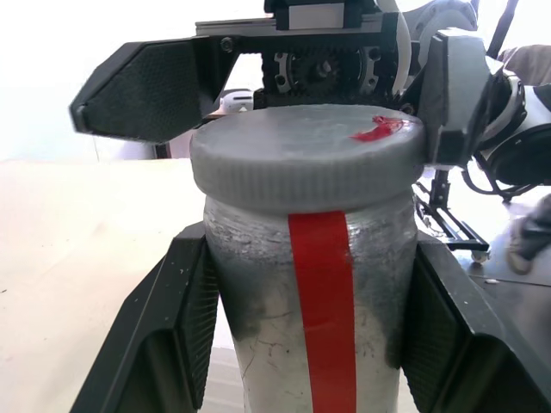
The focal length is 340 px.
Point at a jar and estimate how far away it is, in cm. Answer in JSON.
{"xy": [310, 292], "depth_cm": 6.3}
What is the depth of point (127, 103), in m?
0.079
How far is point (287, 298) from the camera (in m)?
0.064
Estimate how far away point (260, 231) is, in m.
0.062
